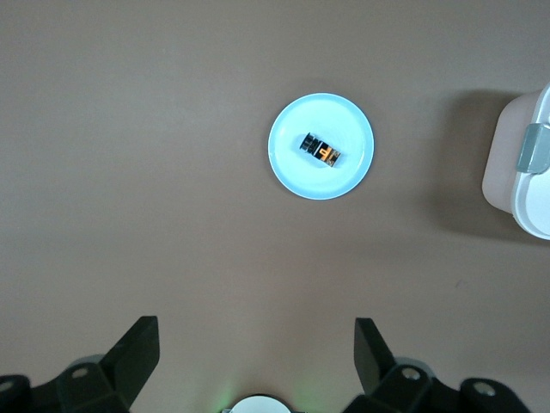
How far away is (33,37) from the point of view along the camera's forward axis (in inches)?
23.38

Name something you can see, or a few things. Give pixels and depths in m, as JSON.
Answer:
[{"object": "light blue plate", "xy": [296, 169], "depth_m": 0.609}, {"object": "orange switch", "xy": [320, 150], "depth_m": 0.570}, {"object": "white box", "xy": [532, 201], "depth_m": 0.451}]

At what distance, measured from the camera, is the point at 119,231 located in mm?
656

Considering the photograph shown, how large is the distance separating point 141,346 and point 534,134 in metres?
0.521

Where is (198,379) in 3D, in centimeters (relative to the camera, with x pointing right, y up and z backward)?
(-16.9, -36.4, -71.0)

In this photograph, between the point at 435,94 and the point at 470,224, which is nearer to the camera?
the point at 435,94

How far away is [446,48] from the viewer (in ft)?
1.839

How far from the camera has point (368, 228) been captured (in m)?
0.628

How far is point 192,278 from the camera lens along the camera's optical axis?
66.6 cm

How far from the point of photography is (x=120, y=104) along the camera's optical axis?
608mm

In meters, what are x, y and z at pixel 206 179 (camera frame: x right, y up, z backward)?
(-0.133, 0.058, -0.627)

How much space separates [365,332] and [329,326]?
1.874 ft

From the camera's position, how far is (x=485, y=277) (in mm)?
632

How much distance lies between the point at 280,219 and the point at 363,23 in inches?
14.57

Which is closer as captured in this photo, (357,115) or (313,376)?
(357,115)

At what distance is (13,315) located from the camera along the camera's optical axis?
27.74 inches

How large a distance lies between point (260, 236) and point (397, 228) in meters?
0.258

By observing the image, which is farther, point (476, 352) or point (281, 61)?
point (476, 352)
